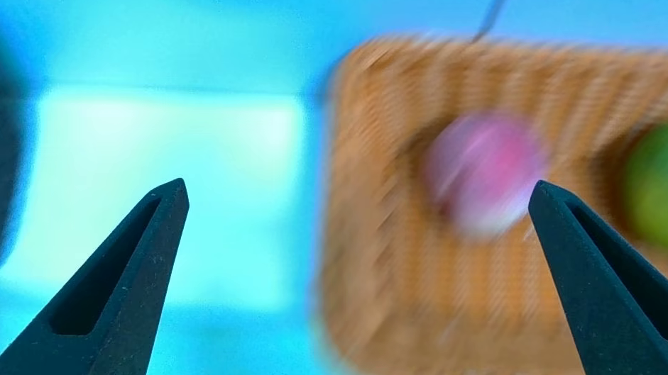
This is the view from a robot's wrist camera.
(1) How much distance lies between the spot at <412, 98> and the spot at <588, 304>, point to point? Answer in mm.
Solution: 227 millimetres
(2) Range to the spot at <456, 291>? Answer in mm.
Solution: 304 millimetres
(3) What's the range from the camera to the spot at <412, 98>? Answer in mm.
Solution: 310 millimetres
(4) The spot at <39, 40> to the spot at <327, 322>, how far? Answer in mm.
Solution: 280 millimetres
